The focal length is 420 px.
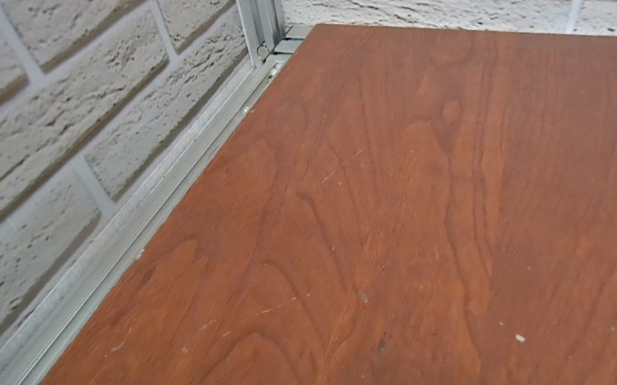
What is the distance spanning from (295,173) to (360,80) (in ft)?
0.367

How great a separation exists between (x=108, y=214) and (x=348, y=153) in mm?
184

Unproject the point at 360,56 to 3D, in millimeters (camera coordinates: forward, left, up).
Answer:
(380, -47, 106)

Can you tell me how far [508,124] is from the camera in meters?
0.282

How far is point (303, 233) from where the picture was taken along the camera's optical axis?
0.241 m

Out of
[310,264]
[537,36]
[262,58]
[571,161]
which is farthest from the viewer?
[262,58]

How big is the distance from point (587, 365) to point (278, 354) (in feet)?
0.431

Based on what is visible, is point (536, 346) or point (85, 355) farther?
point (85, 355)

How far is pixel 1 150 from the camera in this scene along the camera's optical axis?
10.16 inches

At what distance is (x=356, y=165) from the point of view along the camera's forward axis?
278mm

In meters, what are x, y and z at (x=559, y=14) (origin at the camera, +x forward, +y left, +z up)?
(0.381, -0.224, 0.145)

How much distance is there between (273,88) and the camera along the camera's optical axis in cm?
36.1

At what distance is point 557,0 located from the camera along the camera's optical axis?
0.376 meters

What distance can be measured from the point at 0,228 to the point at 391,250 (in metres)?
0.221

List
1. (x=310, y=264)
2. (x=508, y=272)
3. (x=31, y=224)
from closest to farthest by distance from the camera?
1. (x=508, y=272)
2. (x=310, y=264)
3. (x=31, y=224)

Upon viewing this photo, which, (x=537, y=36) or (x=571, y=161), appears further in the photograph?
(x=537, y=36)

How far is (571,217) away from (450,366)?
10.8cm

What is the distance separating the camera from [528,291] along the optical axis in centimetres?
18.7

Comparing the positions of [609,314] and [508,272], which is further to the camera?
[508,272]

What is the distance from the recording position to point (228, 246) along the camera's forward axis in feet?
0.801

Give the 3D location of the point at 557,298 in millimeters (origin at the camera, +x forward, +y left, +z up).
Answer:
(182, -115, -46)

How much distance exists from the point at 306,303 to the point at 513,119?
7.36 inches

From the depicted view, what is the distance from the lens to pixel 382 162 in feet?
0.902
